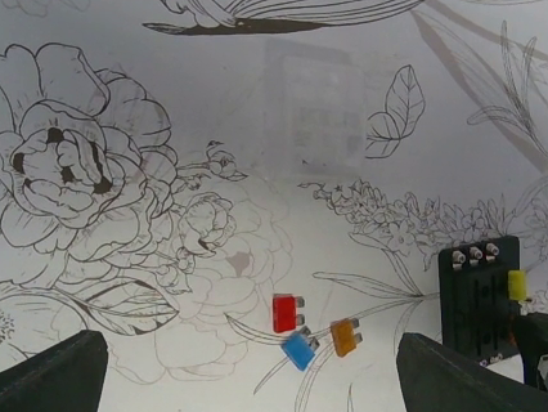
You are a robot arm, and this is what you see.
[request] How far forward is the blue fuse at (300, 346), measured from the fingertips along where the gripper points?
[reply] 0.069 metres or so.
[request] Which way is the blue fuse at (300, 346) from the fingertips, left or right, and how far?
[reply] Probably 0.031 metres to the right.
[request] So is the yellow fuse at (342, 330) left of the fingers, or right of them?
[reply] Pretty sure it's right.
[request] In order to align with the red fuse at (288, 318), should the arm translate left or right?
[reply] I'd say right.
